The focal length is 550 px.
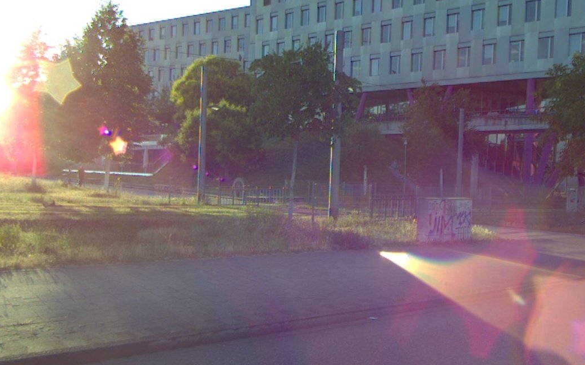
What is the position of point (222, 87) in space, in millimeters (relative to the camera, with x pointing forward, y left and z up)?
(61055, 7845, 10161)

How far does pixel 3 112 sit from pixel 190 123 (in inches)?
602

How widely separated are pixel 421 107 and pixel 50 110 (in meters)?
25.3

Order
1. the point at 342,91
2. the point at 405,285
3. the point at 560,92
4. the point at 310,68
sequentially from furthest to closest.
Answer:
the point at 560,92
the point at 342,91
the point at 310,68
the point at 405,285

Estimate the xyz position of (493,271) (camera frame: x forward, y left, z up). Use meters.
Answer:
(9.17, -3.22, -1.39)

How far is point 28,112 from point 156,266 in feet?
94.9

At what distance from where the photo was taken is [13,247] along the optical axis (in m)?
9.06

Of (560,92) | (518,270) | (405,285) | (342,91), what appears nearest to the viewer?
(405,285)

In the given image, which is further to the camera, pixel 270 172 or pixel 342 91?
pixel 270 172

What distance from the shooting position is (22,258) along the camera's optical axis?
776 cm

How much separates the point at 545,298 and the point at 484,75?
56358 millimetres

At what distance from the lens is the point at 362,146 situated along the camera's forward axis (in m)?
36.4

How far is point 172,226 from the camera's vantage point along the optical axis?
1337 centimetres

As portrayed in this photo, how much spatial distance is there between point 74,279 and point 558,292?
6.74 m

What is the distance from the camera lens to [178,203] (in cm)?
2168

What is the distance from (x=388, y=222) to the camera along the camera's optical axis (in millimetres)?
16634

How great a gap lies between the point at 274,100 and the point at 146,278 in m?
6.79

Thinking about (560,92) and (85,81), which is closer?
(560,92)

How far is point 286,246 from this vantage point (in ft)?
34.1

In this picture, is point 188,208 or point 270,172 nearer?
point 188,208

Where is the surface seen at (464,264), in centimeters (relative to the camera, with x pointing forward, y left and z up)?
(976, -293, -135)

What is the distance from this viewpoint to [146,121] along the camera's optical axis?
3000cm

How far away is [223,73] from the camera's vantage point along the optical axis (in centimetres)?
6381
